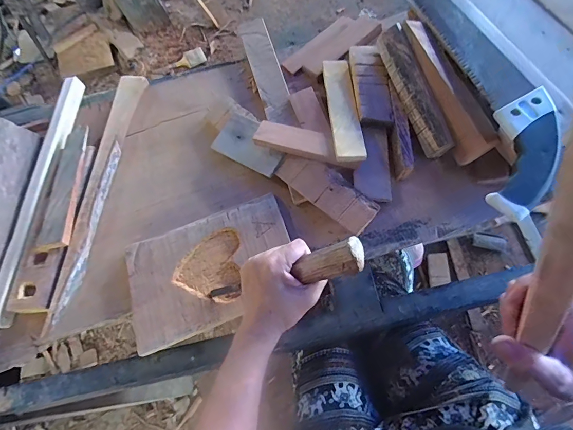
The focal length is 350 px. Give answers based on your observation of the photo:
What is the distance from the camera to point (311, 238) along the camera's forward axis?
0.494 m

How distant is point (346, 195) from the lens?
0.471 metres

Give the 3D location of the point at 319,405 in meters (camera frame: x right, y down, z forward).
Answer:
(0.046, 0.252, 0.465)

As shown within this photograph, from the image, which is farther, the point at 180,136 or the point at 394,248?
the point at 180,136

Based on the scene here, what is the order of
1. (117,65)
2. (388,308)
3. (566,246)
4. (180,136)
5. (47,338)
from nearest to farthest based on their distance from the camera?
(566,246)
(388,308)
(47,338)
(180,136)
(117,65)

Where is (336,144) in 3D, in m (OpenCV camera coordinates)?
(0.071, -0.099, 0.487)

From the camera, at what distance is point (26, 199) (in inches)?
22.48

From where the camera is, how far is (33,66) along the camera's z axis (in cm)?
183.2

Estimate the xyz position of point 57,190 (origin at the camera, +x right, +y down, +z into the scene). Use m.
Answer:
(-0.338, -0.037, 0.563)

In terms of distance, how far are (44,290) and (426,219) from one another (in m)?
0.532

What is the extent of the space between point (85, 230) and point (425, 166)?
499mm

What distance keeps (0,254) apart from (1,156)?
5.97 inches

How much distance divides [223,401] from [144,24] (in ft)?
6.037

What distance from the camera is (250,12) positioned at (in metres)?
1.755

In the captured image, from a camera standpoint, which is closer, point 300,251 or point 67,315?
point 300,251

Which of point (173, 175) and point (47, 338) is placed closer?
point (47, 338)

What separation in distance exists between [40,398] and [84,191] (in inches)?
11.10

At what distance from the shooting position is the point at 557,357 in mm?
264

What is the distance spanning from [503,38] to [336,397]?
531 millimetres

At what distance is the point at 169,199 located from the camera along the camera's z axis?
55.4 cm

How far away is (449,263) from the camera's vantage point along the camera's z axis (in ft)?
3.507

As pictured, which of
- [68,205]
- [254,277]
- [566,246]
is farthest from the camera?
[68,205]

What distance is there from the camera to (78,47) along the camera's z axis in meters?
1.667
